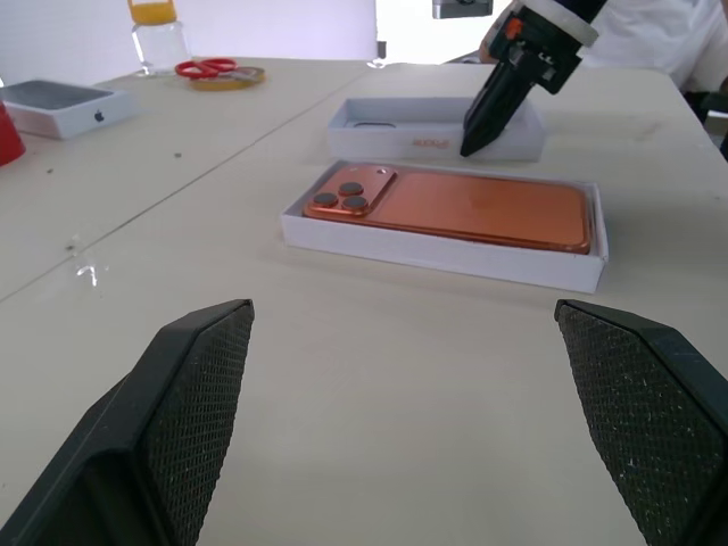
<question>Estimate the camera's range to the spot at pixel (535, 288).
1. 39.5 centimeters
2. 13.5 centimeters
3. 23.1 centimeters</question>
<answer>3. 23.1 centimeters</answer>
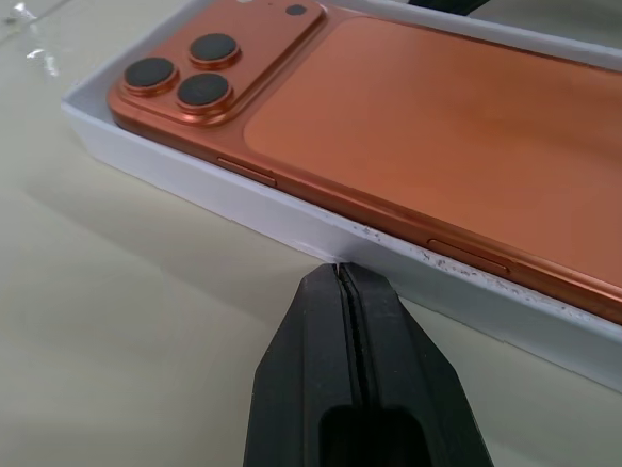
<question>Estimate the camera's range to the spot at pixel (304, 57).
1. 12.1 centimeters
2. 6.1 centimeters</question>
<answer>1. 12.1 centimeters</answer>
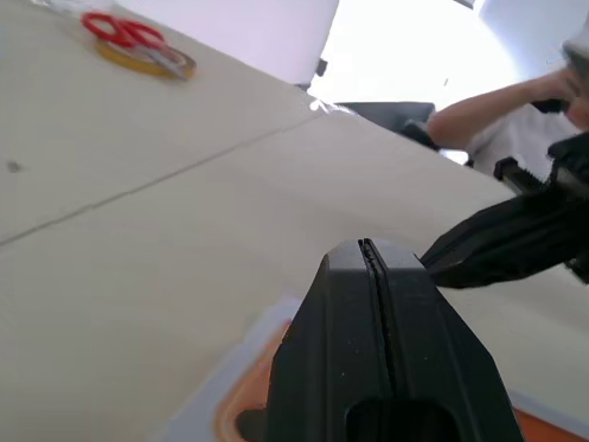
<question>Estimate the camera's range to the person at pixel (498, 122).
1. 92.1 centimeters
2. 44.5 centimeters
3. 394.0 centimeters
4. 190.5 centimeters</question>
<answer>1. 92.1 centimeters</answer>
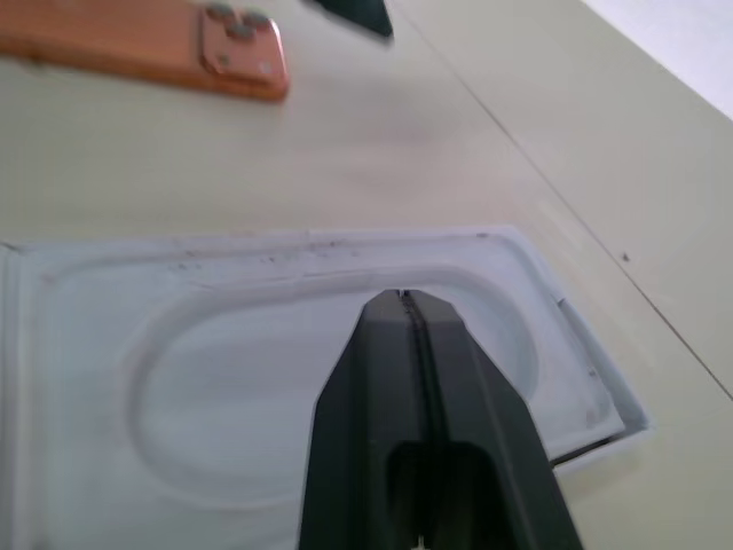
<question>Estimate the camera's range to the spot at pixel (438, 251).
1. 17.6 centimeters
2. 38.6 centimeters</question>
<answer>1. 17.6 centimeters</answer>
